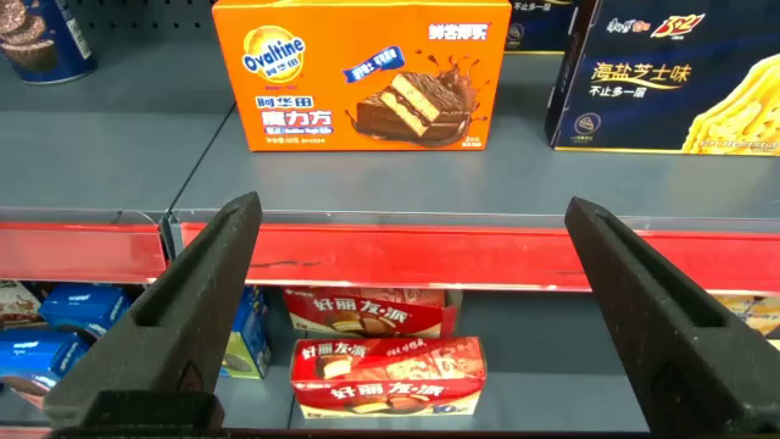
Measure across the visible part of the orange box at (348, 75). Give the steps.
True size ~ 17.0 cm
Endpoints: (229, 75), (497, 75)
Size in pixels = 497 - 229 = 268 px
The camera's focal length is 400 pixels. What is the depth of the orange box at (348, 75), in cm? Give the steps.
Depth = focal length * true size / size in pixels = 400 * 17.0 / 268 = 25.4 cm
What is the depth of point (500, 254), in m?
0.243
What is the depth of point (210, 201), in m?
0.259
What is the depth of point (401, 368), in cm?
48.8
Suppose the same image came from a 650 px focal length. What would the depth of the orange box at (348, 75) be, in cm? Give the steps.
Depth = focal length * true size / size in pixels = 650 * 17.0 / 268 = 41.2 cm
